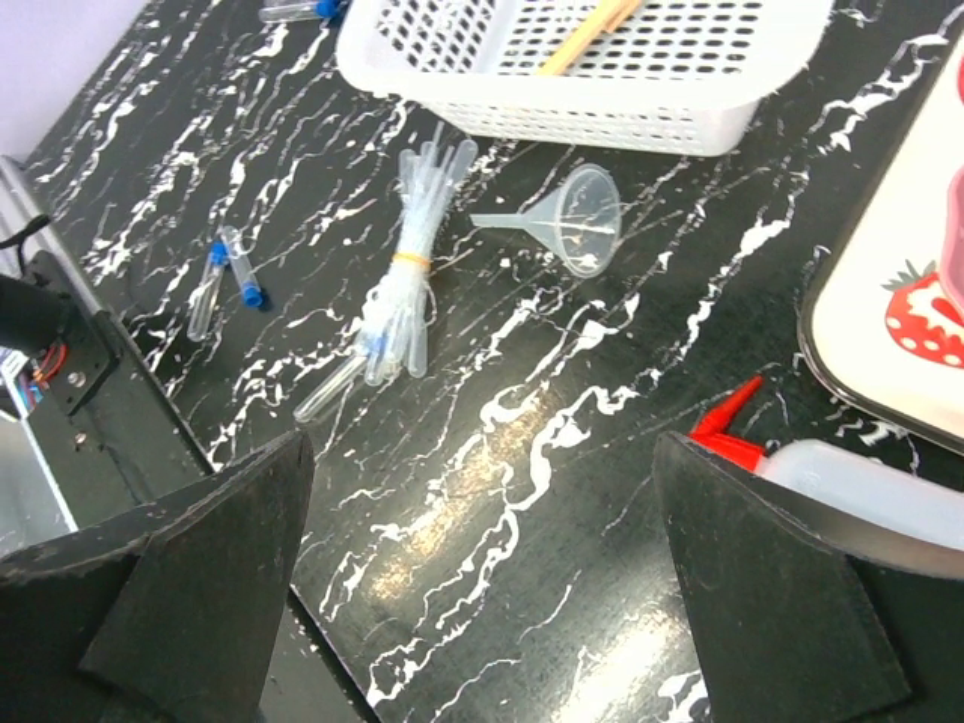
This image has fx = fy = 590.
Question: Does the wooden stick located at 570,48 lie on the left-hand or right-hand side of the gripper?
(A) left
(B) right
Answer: B

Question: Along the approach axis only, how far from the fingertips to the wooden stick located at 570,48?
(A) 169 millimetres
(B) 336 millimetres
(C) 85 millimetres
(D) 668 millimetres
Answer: B

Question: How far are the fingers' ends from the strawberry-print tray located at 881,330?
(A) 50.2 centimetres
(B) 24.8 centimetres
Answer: B

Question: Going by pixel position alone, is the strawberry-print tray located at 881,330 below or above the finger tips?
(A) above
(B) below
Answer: A

